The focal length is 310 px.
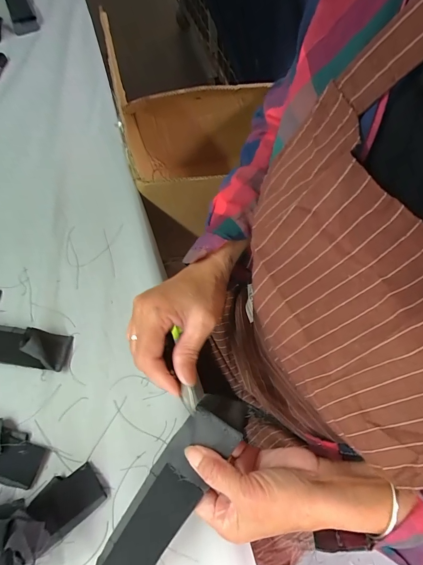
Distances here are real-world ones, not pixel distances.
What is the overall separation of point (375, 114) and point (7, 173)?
1.644 ft

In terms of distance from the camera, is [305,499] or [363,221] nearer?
[363,221]

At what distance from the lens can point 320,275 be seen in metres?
0.208

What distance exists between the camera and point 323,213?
0.604 feet

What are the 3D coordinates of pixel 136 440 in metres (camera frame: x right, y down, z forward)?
(-0.085, 0.181, 0.347)

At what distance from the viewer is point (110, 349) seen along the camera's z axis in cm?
39.2

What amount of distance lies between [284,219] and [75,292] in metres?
0.320

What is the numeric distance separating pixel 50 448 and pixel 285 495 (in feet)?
0.906

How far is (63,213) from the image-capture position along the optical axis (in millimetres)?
465

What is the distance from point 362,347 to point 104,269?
35.3 cm

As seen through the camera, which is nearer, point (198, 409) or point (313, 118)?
point (313, 118)

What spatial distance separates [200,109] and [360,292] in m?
0.879

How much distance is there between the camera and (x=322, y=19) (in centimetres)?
19.3

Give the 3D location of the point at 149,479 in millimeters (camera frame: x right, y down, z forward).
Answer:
(-52, 166, 254)

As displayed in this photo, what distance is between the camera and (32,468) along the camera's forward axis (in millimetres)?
336

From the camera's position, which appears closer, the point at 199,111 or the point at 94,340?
the point at 94,340

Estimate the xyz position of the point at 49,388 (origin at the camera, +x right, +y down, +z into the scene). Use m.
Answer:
(-0.194, 0.128, 0.371)

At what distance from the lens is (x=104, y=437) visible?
0.351 metres

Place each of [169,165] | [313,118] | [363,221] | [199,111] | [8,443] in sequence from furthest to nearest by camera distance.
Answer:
1. [169,165]
2. [199,111]
3. [8,443]
4. [313,118]
5. [363,221]

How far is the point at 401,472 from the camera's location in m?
0.171

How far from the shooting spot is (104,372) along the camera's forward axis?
380 mm

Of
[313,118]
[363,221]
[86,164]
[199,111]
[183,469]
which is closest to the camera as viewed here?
[363,221]

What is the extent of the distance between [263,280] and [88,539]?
323 mm
